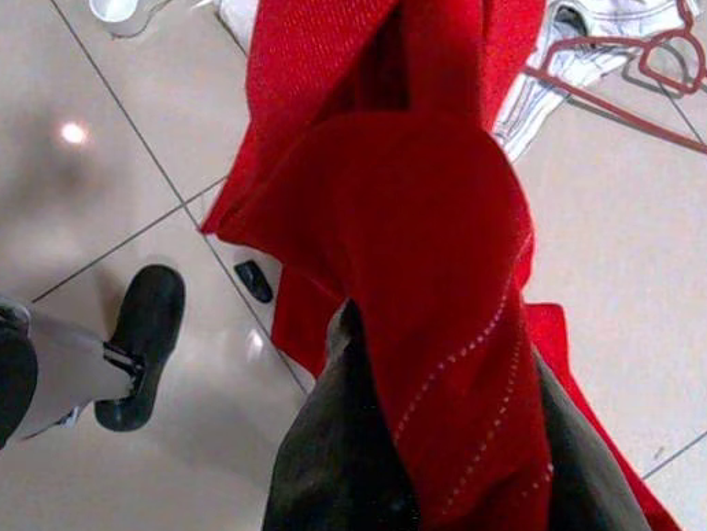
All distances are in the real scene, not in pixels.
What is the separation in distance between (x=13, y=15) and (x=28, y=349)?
1.776ft

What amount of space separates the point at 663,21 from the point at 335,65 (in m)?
0.69

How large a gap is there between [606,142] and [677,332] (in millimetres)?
251

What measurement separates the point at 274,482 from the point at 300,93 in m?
0.07

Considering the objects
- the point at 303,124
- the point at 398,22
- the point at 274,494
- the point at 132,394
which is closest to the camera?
the point at 274,494

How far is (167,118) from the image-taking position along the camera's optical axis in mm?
685

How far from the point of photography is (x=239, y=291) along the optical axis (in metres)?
0.67

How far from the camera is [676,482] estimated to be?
644 millimetres

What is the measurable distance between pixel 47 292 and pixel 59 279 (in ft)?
0.07

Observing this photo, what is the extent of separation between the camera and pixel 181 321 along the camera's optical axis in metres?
0.67

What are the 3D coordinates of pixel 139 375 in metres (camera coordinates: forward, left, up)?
(0.607, 0.233, -0.119)

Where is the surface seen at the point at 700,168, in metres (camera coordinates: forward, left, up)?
(0.664, -0.432, 0.121)

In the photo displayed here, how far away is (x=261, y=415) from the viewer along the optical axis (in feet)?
2.15

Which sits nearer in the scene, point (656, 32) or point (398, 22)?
point (398, 22)

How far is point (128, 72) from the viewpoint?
2.264 feet

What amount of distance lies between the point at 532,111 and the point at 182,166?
1.392 feet

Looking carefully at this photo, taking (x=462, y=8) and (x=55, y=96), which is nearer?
(x=462, y=8)

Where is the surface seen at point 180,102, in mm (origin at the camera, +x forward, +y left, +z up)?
(685, 213, 200)

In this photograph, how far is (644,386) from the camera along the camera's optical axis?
65.5 centimetres

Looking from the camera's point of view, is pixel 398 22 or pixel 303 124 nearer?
pixel 398 22

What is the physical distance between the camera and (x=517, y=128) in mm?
632

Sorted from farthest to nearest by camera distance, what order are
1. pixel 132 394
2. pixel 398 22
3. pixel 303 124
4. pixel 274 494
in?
pixel 132 394 → pixel 303 124 → pixel 398 22 → pixel 274 494

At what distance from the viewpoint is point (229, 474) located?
648 millimetres
